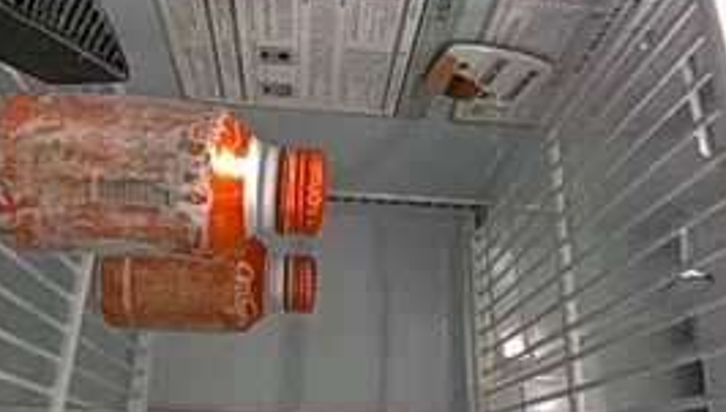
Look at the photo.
Measure the straight-line distance from the spot at (410, 255) to the spot at (206, 320). I need it in mm.
240 millimeters
What is the distance between the camera and the spot at (230, 66), in mm?
368 millimeters
Please report the distance between the lens and the spot at (495, 110). I need it in mm.
398 millimeters
